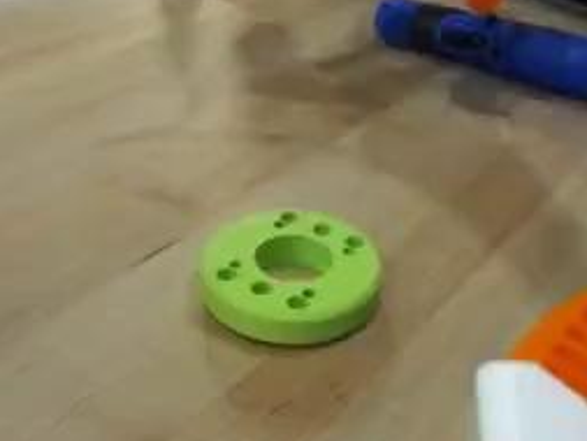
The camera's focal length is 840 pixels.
less depth (the point at <411, 416> vs the point at <258, 268>)	The point at <411, 416>.
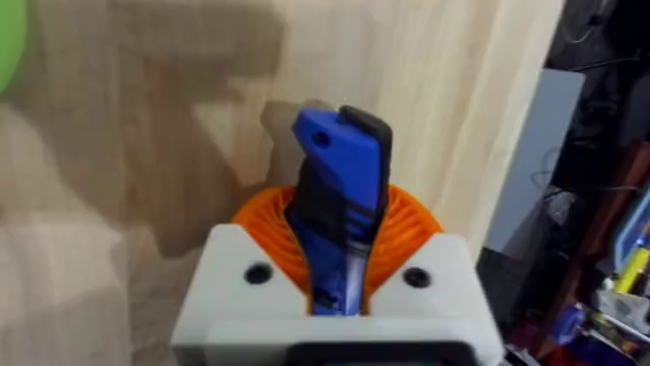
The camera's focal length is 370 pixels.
less depth (the point at <630, 180> vs the screwdriver at <337, 193>)	The screwdriver at <337, 193>.
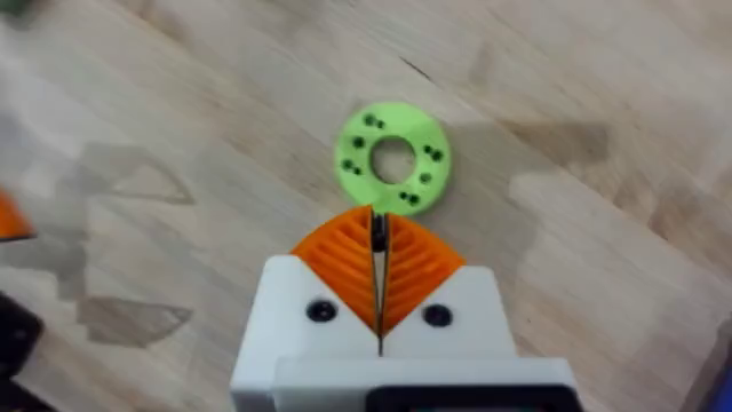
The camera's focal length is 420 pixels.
less depth (the point at <400, 381> vs the green disc at <392, 159>)	The point at <400, 381>.
